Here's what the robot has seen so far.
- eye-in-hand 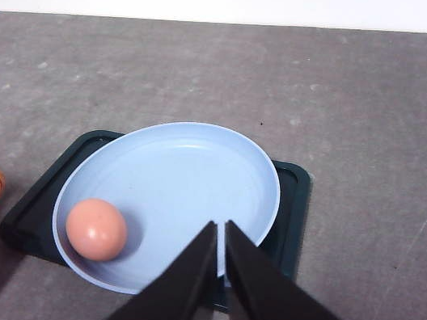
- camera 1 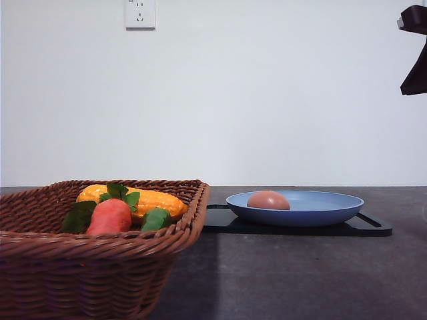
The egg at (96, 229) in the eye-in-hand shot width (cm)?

Approx. 4.9 centimeters

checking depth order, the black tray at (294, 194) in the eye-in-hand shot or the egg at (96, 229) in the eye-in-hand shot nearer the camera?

The egg

